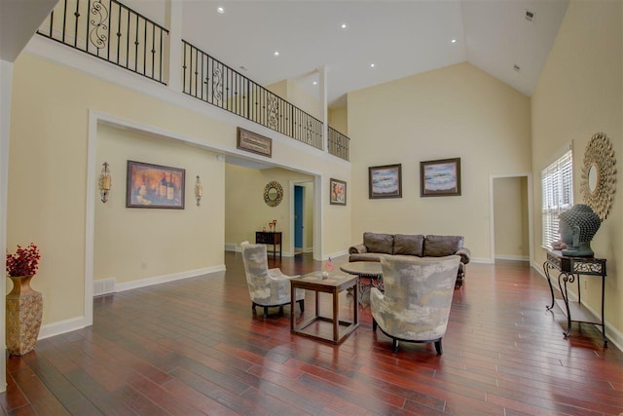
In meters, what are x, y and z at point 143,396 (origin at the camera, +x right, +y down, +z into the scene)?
(-1.14, 1.28, 1.92)

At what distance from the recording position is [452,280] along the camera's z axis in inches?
95.8

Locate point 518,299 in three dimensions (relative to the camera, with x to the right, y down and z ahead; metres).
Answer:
(3.02, 1.34, 4.12)

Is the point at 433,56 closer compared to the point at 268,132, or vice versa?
the point at 268,132

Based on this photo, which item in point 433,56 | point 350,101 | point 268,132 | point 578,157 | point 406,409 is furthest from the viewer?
point 350,101

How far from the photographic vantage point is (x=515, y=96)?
23.4 feet

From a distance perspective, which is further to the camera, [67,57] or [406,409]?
[67,57]

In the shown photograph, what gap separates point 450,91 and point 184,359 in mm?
8695

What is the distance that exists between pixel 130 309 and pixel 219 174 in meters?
3.35

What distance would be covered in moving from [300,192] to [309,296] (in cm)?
614

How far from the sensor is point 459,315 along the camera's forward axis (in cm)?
351

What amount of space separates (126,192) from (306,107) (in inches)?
243

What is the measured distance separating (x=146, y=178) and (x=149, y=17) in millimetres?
3611

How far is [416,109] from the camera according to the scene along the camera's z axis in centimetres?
834

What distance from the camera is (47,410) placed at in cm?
178

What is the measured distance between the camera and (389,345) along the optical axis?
268cm

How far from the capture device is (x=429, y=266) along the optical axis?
232 centimetres

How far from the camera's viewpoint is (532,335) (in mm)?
2885

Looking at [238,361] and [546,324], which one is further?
[546,324]

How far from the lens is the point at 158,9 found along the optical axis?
5609mm

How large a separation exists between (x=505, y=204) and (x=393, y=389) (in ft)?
25.8

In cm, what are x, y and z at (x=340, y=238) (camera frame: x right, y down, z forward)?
(88, 93, 868)

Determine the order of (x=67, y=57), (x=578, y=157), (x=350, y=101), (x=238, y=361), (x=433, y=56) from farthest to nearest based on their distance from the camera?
(x=350, y=101) > (x=433, y=56) > (x=578, y=157) > (x=67, y=57) > (x=238, y=361)
